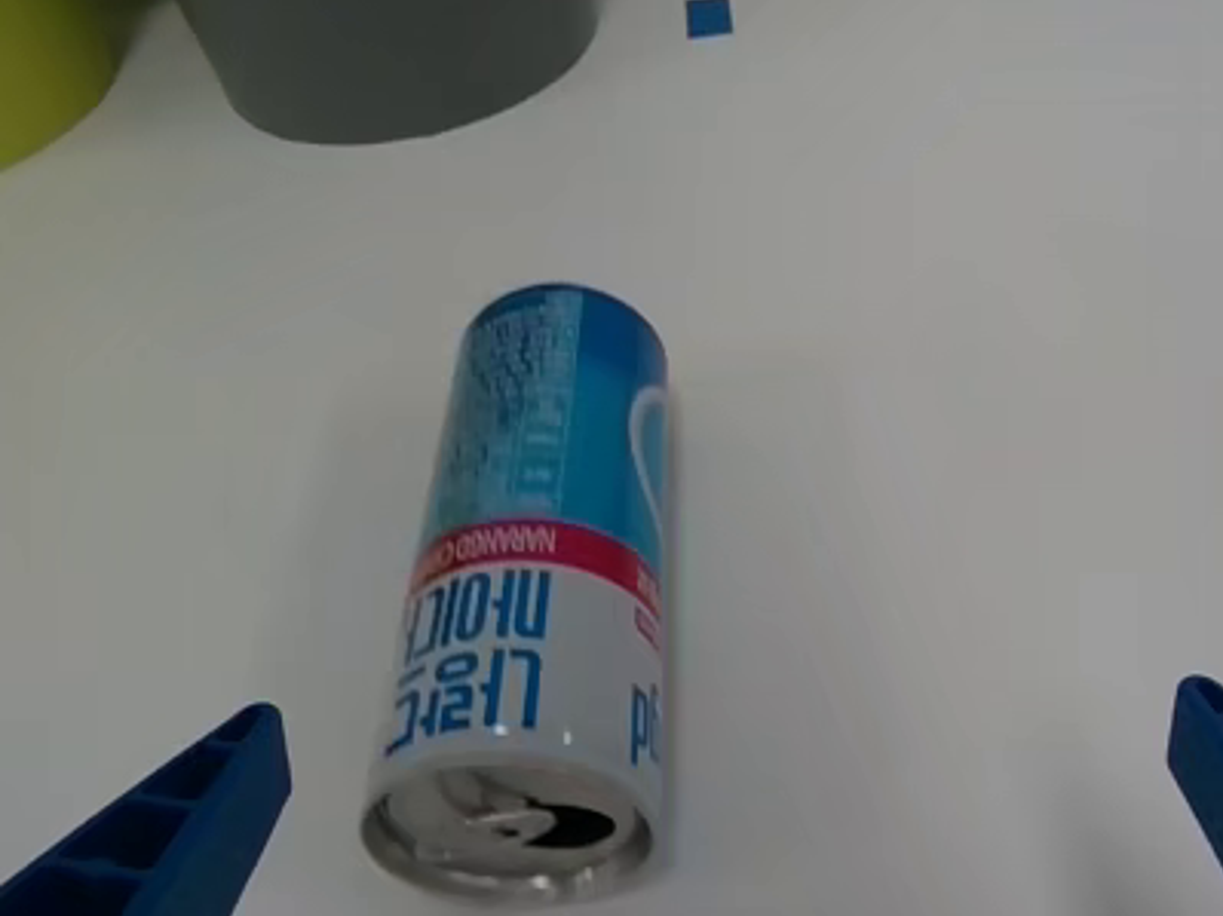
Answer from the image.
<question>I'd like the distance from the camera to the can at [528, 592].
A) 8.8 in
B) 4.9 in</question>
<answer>A)</answer>
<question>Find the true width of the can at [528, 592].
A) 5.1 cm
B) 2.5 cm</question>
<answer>A)</answer>
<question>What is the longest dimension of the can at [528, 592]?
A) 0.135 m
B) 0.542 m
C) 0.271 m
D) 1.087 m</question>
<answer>A)</answer>
